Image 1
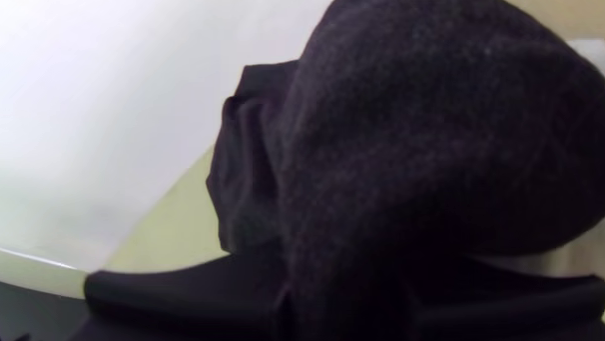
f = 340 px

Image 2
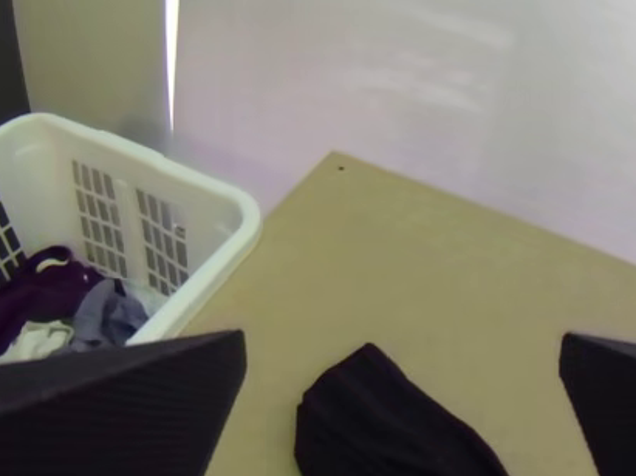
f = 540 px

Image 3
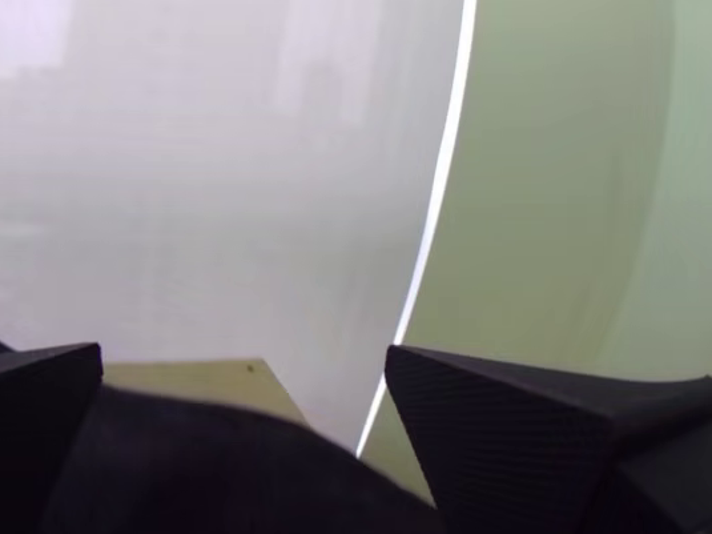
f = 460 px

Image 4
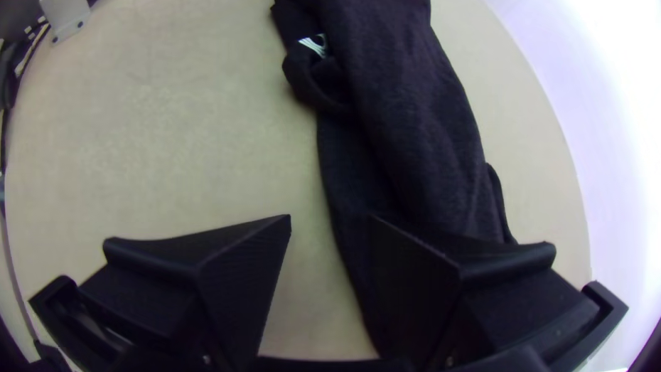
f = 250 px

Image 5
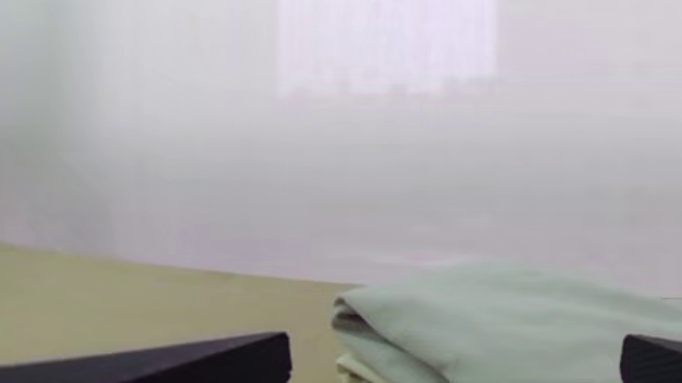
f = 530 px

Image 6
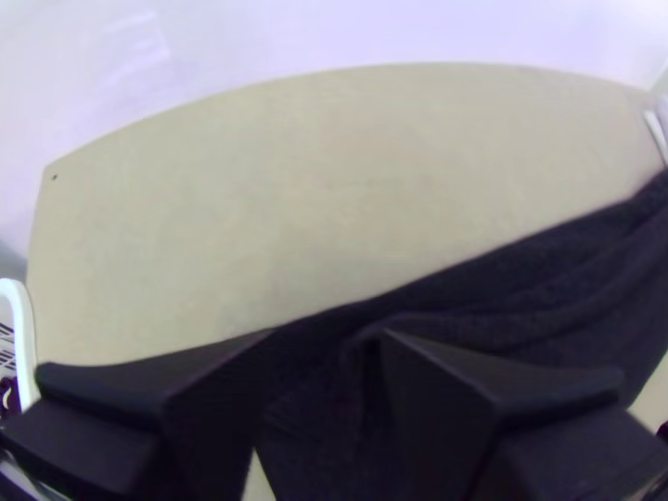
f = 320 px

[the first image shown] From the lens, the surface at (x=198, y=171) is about 52.0 cm away.
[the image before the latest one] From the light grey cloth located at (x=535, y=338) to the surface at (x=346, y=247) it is 46.7 cm.
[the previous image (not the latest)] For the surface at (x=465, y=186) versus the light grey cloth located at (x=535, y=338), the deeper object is the surface at (x=465, y=186).
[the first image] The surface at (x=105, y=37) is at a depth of 42.7 cm.
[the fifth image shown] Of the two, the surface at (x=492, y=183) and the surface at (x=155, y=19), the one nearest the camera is the surface at (x=492, y=183).
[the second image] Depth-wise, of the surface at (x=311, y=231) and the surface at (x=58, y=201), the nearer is the surface at (x=311, y=231).
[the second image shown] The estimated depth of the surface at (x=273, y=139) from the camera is 79.8 cm.
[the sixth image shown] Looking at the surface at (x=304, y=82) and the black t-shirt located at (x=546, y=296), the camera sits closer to the black t-shirt located at (x=546, y=296).
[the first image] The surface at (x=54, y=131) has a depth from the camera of 54.4 cm.
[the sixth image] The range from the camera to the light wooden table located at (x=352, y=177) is 23.0 cm.
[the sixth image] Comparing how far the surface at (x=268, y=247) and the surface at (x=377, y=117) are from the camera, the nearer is the surface at (x=268, y=247).
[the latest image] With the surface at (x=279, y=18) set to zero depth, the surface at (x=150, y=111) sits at 5.1 cm.
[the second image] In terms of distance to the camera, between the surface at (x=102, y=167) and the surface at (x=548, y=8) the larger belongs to the surface at (x=102, y=167).
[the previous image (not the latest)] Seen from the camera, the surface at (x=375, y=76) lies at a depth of 66.9 cm.
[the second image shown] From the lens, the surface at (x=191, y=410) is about 8.6 cm away.
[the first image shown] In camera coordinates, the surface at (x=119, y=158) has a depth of 65.3 cm.
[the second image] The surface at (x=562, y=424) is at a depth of 34.7 cm.
